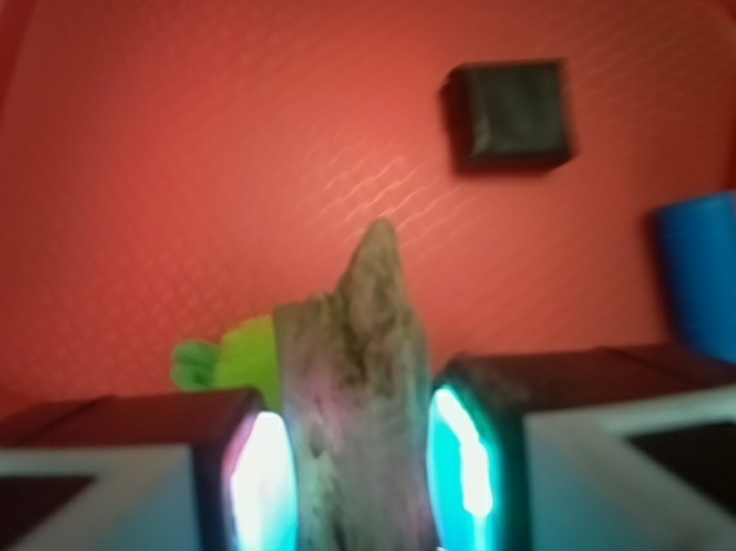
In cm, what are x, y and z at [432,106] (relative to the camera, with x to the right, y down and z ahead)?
(3.1, -8.2, 20.4)

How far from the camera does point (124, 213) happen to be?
19.6cm

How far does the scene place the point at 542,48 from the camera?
20.7 cm

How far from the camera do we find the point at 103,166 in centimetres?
19.5

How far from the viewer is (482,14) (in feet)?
0.674

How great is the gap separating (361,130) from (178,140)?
0.088 m

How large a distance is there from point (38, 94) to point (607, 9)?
0.291 metres

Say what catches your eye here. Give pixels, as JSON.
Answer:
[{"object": "wood chip", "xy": [357, 341]}]

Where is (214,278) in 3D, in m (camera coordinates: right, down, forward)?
(-0.072, 0.002, 0.198)

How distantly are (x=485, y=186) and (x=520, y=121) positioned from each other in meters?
0.033

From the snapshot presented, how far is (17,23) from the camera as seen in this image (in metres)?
0.181

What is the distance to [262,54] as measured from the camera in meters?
0.200

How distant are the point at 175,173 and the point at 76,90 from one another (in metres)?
0.066

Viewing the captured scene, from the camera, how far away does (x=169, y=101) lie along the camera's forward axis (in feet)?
0.650

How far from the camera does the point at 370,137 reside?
7.99 inches
